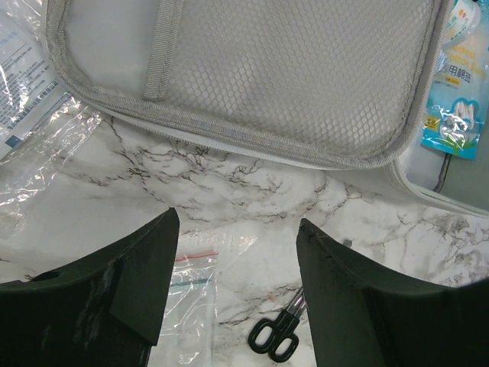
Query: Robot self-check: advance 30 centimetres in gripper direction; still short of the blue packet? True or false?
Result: False.
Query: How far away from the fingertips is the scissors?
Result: Roughly 19.3 centimetres.
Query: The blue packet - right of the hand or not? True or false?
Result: True.
